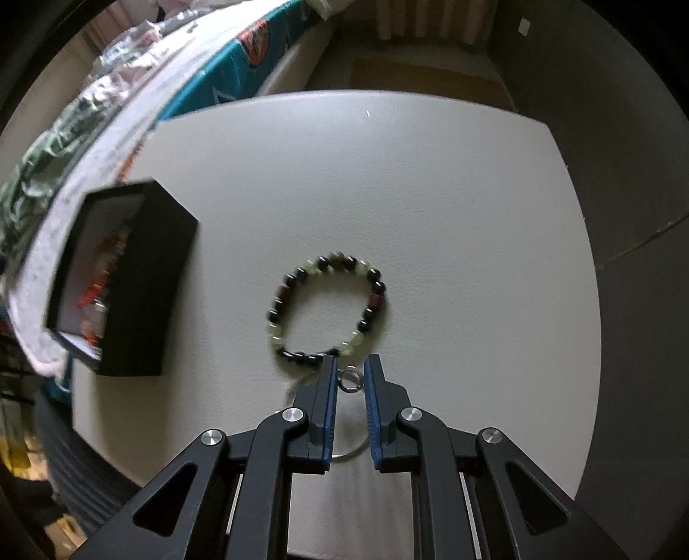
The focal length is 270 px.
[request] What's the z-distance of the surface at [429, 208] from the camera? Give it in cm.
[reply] About 15.6 cm from the camera.
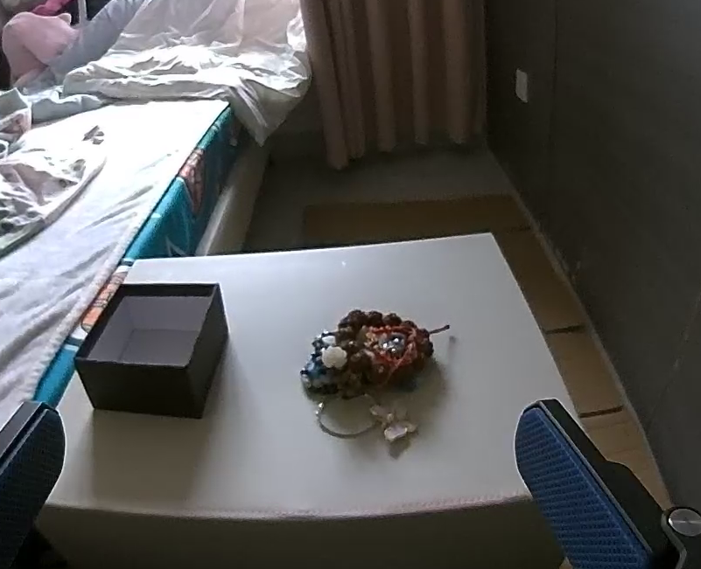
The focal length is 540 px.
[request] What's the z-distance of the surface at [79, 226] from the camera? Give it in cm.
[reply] About 73.1 cm from the camera.
